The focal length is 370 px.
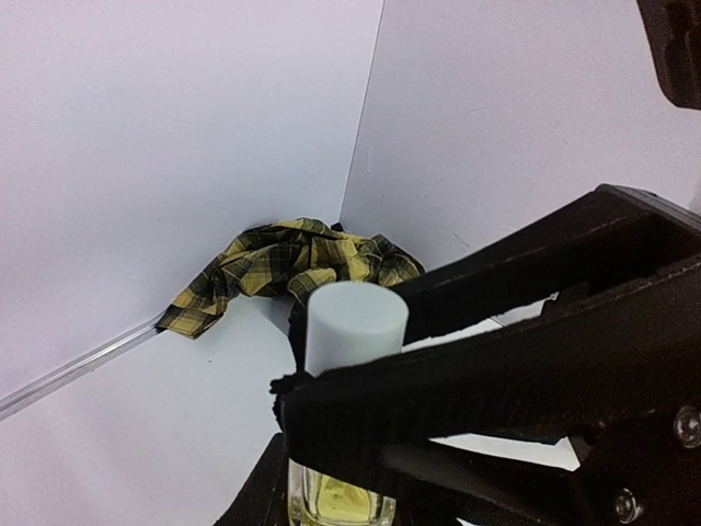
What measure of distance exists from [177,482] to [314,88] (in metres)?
0.669

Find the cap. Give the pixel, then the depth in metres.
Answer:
(353, 324), 0.056 metres

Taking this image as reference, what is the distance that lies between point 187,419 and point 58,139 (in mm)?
397

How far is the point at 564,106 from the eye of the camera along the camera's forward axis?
52.8 cm

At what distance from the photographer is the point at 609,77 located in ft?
1.494

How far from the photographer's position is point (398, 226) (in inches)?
33.23

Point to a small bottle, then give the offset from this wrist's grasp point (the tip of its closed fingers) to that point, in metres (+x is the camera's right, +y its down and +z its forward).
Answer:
[341, 503], offset (0.000, -0.003, -0.031)

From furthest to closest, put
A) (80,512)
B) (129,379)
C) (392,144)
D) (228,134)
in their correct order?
(392,144), (228,134), (129,379), (80,512)

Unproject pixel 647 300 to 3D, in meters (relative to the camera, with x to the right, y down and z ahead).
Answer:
(0.043, 0.006, 0.040)

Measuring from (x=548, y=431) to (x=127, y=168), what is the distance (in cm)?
52.8

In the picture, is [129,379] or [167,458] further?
[129,379]

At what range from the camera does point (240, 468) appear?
1.344 ft

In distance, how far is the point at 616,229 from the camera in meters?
0.061

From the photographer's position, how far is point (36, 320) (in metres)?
0.407

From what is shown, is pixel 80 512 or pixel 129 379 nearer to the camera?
pixel 80 512

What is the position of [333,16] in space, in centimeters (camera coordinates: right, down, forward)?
(-1.3, -43.0, 57.7)

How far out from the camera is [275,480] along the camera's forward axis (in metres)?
0.065

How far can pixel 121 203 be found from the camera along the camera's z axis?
45.6 centimetres

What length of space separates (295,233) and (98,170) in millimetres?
357

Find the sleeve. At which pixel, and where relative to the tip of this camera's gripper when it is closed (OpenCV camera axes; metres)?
(286, 264), offset (-0.097, -0.037, 0.570)
